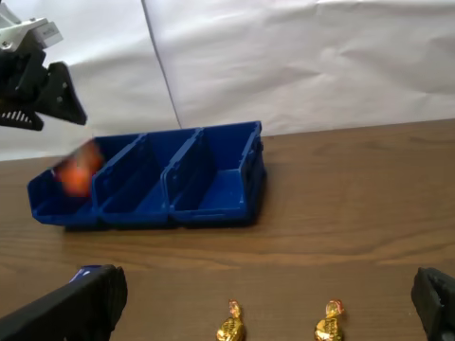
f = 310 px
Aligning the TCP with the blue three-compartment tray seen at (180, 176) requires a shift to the left.
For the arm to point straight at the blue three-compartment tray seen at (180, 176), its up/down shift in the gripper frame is 11.9 centimetres down.
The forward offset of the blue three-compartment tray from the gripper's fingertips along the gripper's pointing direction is 27.5 centimetres.
